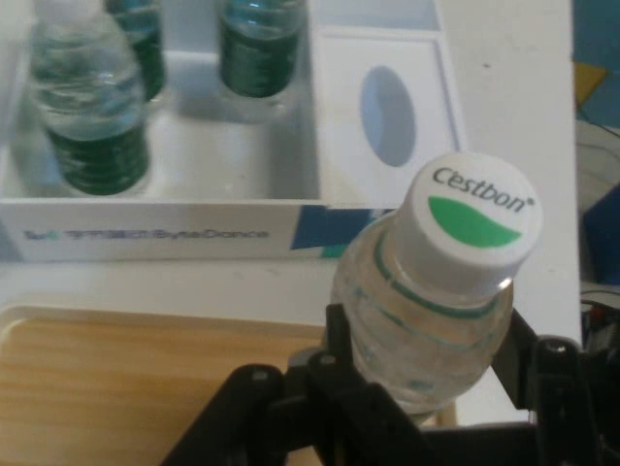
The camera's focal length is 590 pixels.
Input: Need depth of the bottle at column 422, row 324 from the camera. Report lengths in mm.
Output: About 146 mm.
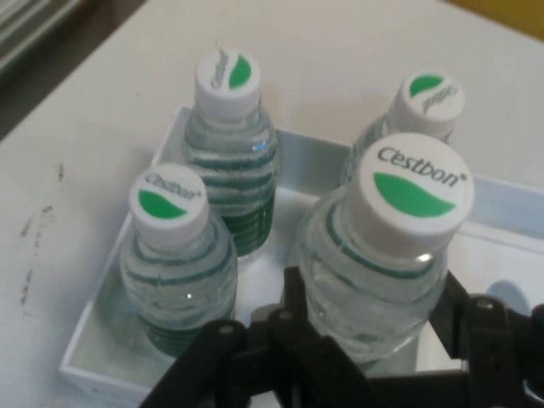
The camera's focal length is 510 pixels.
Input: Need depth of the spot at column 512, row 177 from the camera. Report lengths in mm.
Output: About 469 mm.
